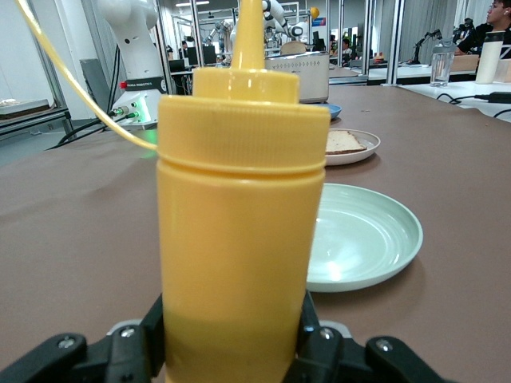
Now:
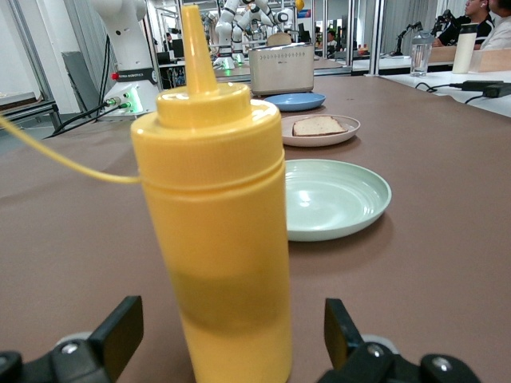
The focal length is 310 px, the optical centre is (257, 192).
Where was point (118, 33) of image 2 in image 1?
[127, 41]
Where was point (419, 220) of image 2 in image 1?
[456, 266]
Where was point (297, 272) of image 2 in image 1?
hidden
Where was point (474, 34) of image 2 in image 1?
[500, 42]
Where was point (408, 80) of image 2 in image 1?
[428, 90]
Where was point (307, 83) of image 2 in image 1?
[322, 93]
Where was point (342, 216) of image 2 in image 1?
[363, 258]
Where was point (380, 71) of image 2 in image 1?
[398, 80]
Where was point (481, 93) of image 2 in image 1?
[510, 106]
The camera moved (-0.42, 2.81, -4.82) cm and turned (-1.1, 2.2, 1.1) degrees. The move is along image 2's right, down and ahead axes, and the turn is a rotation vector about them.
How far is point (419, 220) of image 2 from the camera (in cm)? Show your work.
Match in image 1: (456, 266)
Lens distortion: small
Without the rotation = (456, 266) rotated by (1.1, -2.2, -1.1) degrees = (440, 254)
Shift in y = 254 − 220 = 34 px
Pixels from centre = 254 − 192 = 62 px
Depth = (focal length × move down − pixels from centre × move ahead) / shift = (310 × 2.81 − 62 × (-4.82)) / 34 = (871.1 − (-298.84)) / 34 = 1169.94 / 34 = 34.4 cm
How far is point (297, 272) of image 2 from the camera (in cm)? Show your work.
Match in image 1: hidden, so can't triangulate
Depth ≈ 28.0 cm
